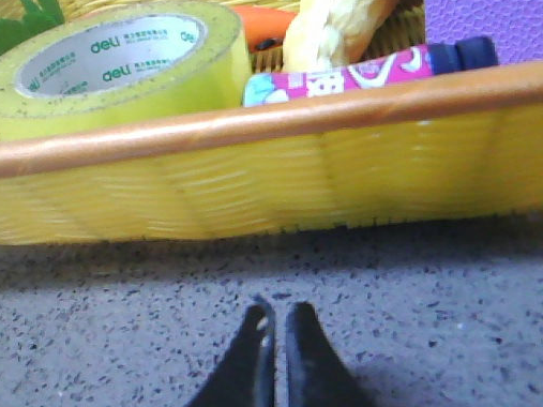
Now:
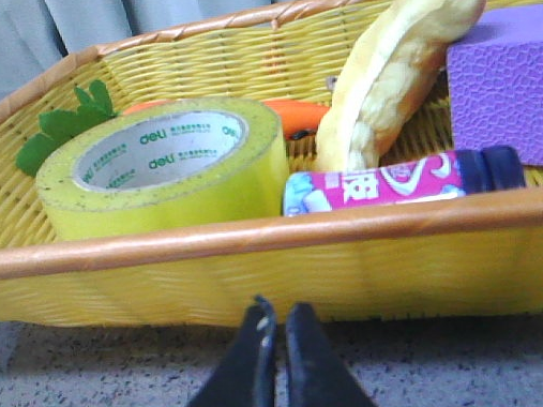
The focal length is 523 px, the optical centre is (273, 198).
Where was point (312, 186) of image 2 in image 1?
[274, 86]
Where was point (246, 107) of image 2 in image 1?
[206, 9]
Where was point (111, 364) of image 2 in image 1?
[68, 281]
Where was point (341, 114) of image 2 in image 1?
[309, 17]
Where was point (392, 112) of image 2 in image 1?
[363, 16]
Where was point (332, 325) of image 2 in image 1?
[297, 235]
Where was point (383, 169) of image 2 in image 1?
[351, 67]
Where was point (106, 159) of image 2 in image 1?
[54, 68]
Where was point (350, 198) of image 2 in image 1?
[314, 96]
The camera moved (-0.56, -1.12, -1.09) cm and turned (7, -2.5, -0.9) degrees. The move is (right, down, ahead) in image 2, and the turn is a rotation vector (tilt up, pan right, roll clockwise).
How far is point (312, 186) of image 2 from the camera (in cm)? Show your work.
Match in image 1: (274, 86)
Lens distortion: small
Without the rotation = (274, 86) rotated by (-7, 2.5, 0.9) degrees = (298, 152)
Shift in y = 152 - 186 = -34 px
Pixels from centre = 152 - 198 = -46 px
Depth = (focal length · move down - pixels from centre · move ahead) / shift = (523 · (-1.12) - (-46) · (-1.09)) / (-34) = (-585.76 - 50.14) / (-34) = -635.9 / (-34) = 18.7 cm
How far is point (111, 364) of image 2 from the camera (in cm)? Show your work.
Match in image 1: (68, 281)
Lens distortion: small
Without the rotation = (68, 281) rotated by (-7, 2.5, 0.9) degrees = (87, 343)
Shift in x = 87 - 111 = -24 px
Pixels from centre = 87 - 273 = -186 px
Depth = (focal length · move right - pixels from centre · move ahead) / shift = (523 · (-0.56) - (-186) · (-1.09)) / (-24) = (-292.88 - 202.74) / (-24) = -495.62 / (-24) = 20.7 cm
